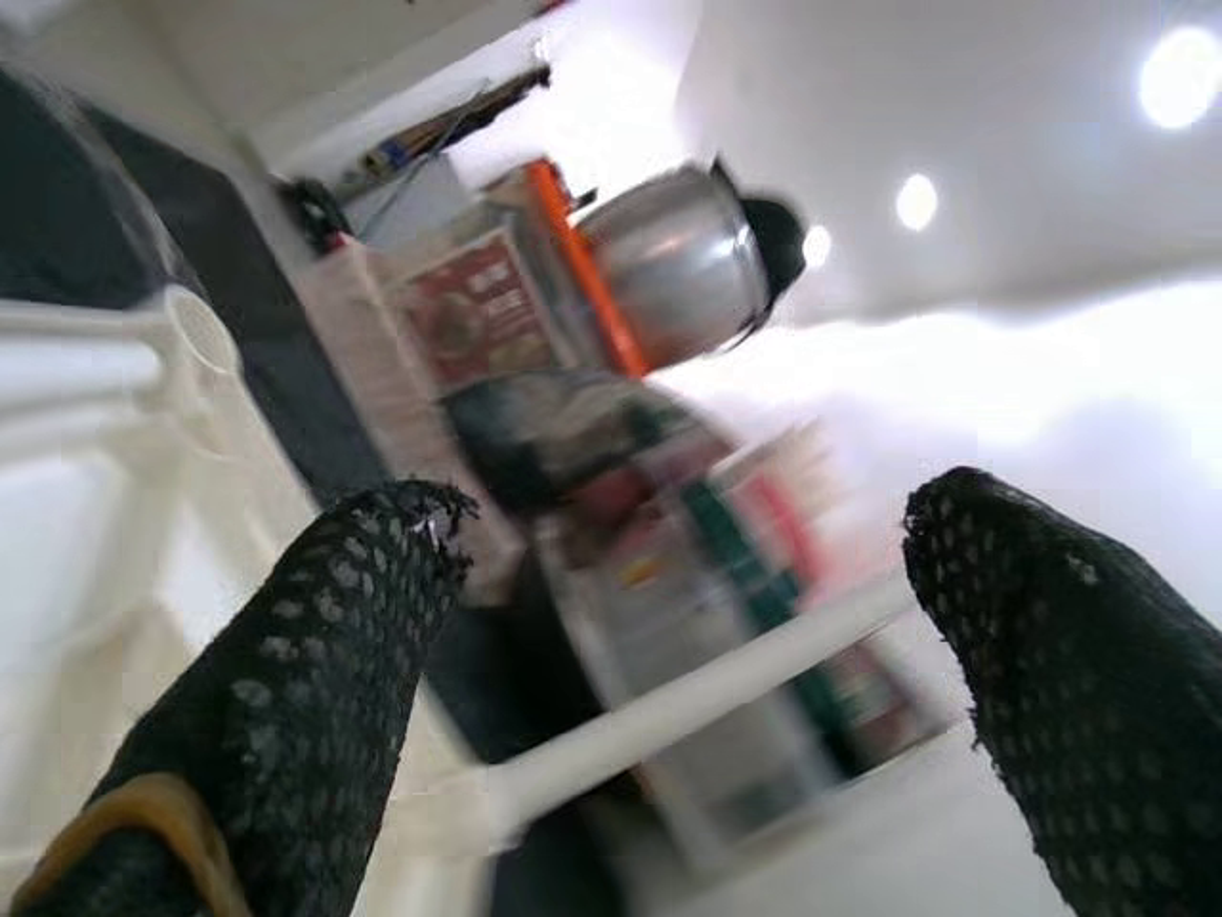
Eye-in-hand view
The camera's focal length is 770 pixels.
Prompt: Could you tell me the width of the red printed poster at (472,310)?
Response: 16.5 cm

